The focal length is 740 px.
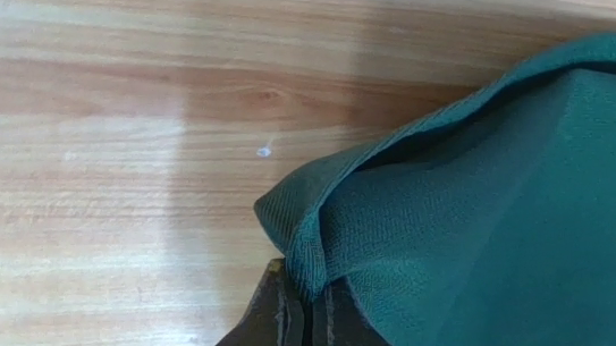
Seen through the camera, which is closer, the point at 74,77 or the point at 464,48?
the point at 74,77

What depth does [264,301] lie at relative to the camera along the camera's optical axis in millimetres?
117

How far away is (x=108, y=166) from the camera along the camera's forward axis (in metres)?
0.179

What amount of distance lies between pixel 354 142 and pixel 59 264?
0.272 ft

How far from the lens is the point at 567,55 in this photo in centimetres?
19.7

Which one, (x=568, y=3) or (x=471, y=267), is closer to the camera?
(x=568, y=3)

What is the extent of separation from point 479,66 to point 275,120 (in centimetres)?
5.6

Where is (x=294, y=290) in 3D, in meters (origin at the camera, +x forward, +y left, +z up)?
(0.124, 0.002, -0.020)

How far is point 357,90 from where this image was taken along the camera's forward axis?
187 millimetres

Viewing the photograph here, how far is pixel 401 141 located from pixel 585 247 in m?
0.091

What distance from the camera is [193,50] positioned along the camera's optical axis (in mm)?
170

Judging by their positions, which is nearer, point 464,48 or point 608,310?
point 464,48

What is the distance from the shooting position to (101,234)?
18.9 centimetres

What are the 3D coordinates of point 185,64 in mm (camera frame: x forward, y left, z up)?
(171, 28, 25)

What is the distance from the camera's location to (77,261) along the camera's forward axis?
191 mm

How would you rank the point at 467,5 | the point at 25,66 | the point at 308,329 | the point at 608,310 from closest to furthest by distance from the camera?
the point at 308,329, the point at 25,66, the point at 467,5, the point at 608,310

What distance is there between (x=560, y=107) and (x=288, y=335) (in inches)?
5.25

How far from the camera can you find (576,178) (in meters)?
0.223

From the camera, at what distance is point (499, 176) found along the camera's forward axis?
0.205 meters

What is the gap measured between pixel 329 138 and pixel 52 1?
7.5 centimetres

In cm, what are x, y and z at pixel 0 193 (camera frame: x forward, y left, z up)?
(17.6, 7.3, -0.5)

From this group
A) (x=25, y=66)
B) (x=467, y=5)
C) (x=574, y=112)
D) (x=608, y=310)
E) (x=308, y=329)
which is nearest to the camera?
(x=308, y=329)

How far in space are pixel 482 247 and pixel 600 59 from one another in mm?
65
